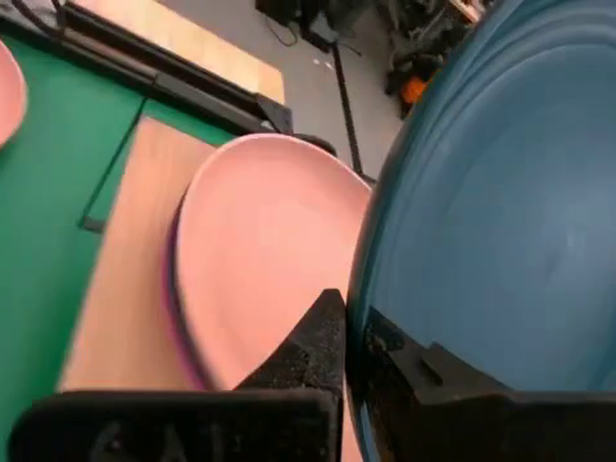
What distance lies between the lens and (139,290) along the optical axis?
19.8 centimetres

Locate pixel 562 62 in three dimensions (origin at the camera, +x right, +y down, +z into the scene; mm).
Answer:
(72, -48, 117)

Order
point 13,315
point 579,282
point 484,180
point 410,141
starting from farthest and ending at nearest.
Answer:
point 13,315, point 579,282, point 484,180, point 410,141

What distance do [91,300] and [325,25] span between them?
2.68 metres

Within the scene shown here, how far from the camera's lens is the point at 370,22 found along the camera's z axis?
10.562 ft

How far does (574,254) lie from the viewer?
141 mm

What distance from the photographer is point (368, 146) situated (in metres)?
2.34

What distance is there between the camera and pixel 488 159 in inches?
4.72

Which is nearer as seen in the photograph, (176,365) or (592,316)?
(592,316)

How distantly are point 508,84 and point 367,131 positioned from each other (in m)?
2.37

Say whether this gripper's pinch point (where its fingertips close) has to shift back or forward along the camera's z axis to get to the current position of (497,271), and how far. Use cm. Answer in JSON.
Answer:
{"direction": "forward", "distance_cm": 2.2}

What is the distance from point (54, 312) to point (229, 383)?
20.5 cm

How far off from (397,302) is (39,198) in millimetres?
323

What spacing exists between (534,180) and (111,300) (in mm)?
177

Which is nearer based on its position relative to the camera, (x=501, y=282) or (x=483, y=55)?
(x=483, y=55)

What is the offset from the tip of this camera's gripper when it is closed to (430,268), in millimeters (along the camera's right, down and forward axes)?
(27, -8, 13)

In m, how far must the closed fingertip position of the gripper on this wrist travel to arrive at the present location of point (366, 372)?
0.03

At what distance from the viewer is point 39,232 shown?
0.32m

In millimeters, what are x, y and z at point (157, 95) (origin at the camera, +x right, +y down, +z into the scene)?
(-164, -147, 448)

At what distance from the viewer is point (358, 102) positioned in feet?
8.21

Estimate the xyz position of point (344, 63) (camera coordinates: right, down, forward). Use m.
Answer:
(0.229, -1.052, 2.615)

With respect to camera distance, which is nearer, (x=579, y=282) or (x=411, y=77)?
(x=579, y=282)

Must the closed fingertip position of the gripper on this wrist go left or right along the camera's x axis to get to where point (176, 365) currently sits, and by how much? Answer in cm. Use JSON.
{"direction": "left", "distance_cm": 7.0}

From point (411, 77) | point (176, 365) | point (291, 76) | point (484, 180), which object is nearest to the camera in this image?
point (484, 180)

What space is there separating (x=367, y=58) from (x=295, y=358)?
3097 millimetres

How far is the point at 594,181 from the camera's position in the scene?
0.14 metres

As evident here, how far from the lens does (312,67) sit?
2373 millimetres
